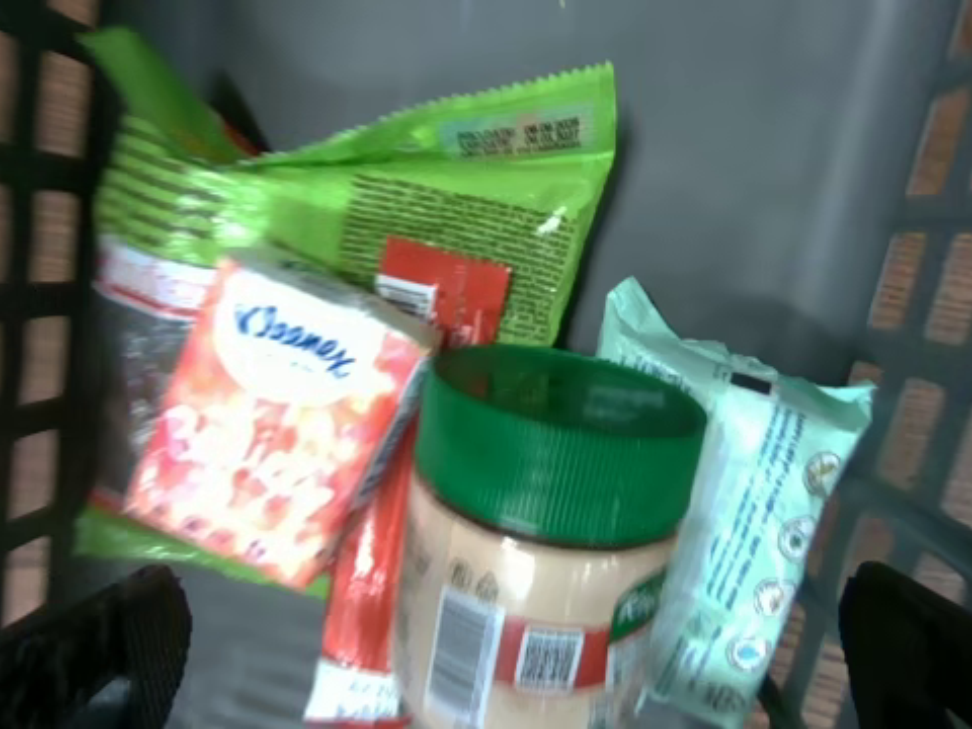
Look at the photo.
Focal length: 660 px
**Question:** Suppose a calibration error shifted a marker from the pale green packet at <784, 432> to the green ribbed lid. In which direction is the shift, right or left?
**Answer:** Left

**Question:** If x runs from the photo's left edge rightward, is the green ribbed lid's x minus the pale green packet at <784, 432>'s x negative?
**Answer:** Yes

